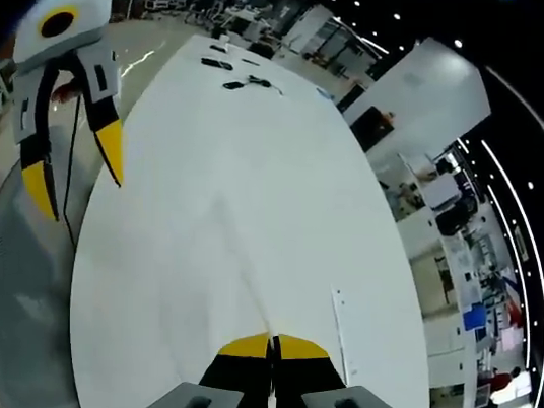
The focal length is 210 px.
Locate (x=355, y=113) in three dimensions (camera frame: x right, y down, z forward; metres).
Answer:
(1.260, -1.422, 2.905)

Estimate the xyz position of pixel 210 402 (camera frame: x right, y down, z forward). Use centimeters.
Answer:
(-1.8, 5.7, 4.0)

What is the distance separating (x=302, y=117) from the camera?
1010mm

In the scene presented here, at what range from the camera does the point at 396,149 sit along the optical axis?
2442 mm

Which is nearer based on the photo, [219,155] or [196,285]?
[196,285]

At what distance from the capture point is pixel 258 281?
1.365 feet

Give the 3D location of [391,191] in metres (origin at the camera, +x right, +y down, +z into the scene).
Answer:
(1.729, -0.228, 2.788)

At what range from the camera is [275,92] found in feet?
3.348

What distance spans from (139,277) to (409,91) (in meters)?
3.365

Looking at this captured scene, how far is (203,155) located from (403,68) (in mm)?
3505

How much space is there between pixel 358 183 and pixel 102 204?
969 millimetres

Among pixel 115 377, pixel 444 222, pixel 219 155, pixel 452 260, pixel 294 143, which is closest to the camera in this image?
pixel 115 377

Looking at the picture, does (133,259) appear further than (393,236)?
No

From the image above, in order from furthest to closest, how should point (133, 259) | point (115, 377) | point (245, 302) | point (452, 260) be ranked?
point (452, 260), point (245, 302), point (133, 259), point (115, 377)

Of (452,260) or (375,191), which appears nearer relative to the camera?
(375,191)

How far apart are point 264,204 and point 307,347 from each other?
0.469 metres

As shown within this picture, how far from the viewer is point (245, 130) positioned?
2.218 ft

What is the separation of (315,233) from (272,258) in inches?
6.84

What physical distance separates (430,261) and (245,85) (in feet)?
14.553

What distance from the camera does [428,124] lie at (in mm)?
2165

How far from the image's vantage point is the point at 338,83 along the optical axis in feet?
17.225

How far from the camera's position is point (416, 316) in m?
0.693

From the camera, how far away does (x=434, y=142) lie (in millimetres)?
2372
